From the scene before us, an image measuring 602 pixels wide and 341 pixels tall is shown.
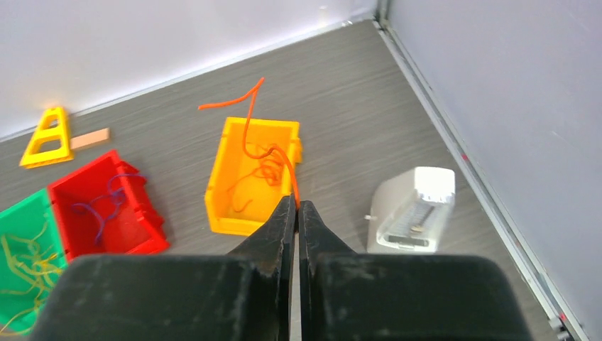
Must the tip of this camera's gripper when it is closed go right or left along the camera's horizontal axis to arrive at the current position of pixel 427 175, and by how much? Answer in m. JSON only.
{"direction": "right", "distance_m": 0.126}

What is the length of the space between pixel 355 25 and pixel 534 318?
0.599 meters

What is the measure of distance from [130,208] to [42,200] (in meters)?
0.127

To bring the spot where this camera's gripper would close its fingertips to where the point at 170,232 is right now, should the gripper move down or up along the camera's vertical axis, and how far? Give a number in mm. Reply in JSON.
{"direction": "down", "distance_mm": 87}

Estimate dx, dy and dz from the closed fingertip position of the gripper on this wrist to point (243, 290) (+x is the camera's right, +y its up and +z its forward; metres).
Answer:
(-0.004, 0.003, -0.114)

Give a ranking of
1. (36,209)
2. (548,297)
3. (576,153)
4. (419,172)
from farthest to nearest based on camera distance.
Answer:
(36,209) → (548,297) → (576,153) → (419,172)

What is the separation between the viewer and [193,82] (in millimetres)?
636

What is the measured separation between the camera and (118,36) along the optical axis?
538mm

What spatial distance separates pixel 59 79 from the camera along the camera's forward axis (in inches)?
22.64

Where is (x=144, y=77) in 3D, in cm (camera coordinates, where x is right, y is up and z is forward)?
(-32.7, 19.4, 63.0)

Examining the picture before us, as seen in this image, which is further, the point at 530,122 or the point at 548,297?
the point at 548,297

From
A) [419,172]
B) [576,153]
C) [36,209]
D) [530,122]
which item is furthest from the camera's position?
[36,209]

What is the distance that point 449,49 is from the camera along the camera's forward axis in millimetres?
499

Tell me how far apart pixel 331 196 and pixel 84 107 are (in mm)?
556

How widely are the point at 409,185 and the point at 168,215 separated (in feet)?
1.344

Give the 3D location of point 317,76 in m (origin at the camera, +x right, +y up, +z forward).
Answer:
(0.030, 0.189, 0.608)

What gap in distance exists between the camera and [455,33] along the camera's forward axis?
470mm

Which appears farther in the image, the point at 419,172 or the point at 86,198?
the point at 86,198

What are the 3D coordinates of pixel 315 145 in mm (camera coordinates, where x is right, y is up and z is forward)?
(23, 47, 551)

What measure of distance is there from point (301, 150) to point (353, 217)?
13.7 cm

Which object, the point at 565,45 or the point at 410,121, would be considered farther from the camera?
the point at 410,121

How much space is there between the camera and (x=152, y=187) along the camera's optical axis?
55.4 cm

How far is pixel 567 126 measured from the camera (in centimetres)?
34.6

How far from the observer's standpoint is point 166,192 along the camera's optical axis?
548mm

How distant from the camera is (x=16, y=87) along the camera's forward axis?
56.3 centimetres

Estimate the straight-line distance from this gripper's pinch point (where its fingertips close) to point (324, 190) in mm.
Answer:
371

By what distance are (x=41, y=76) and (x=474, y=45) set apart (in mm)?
738
